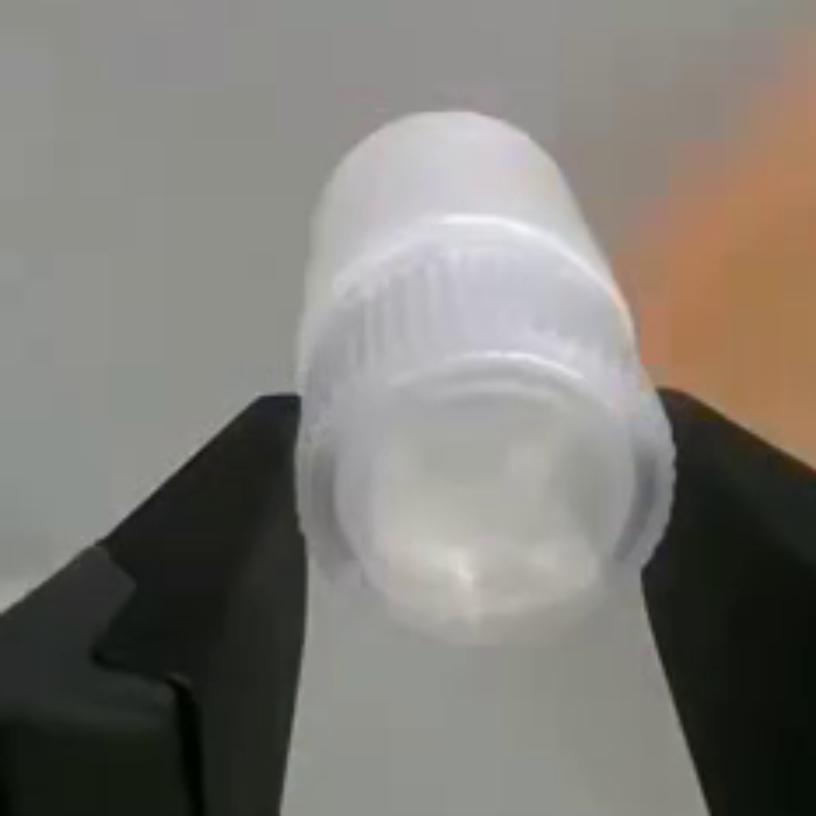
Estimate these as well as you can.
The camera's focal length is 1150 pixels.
Query: How far should the jaws open to grab the small white medicine bottle, in metres?
Result: Something like 0.032 m.
